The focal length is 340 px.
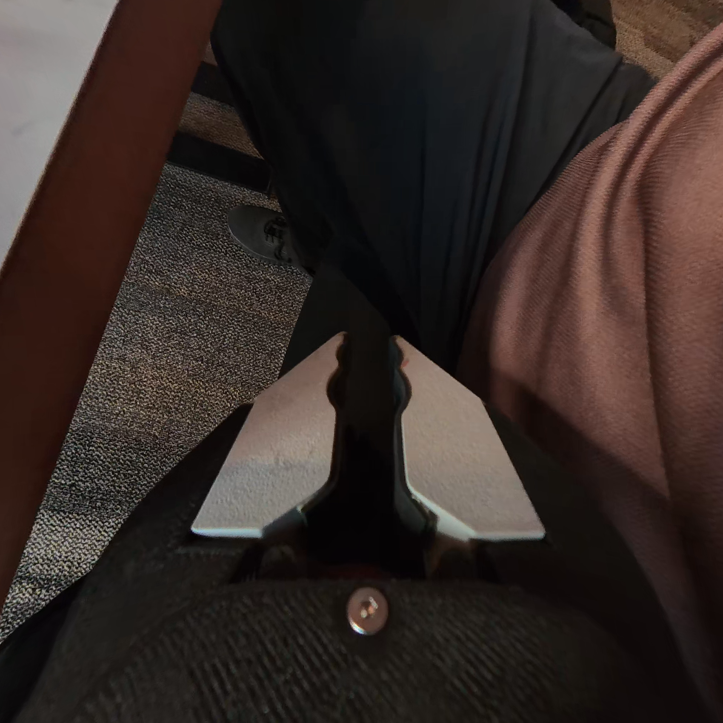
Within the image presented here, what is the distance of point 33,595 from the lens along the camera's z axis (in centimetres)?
57.8

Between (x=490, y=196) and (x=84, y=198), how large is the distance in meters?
0.195

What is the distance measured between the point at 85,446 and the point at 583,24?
40.34 inches

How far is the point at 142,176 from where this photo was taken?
0.084m

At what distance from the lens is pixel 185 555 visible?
0.060 metres

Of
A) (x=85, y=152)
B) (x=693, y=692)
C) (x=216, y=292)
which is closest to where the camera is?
(x=693, y=692)

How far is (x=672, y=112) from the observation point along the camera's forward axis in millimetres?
115

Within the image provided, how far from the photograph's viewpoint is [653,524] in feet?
0.312

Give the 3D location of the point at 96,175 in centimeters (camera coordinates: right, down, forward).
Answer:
(-5.2, -3.6, 7.0)

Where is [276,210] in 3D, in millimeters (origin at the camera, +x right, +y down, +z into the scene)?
(-182, -321, 754)

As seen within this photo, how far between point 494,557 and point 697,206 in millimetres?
111

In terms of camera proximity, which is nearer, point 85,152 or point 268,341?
point 85,152

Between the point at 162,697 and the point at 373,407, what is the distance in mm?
90

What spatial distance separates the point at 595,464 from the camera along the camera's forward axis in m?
0.097

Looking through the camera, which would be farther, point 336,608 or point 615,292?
point 615,292

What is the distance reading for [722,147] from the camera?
97 mm

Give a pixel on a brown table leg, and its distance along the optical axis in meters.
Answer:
(51,271), 0.064 meters

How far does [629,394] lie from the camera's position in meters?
0.094

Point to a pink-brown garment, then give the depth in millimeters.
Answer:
(626, 315), 100 millimeters
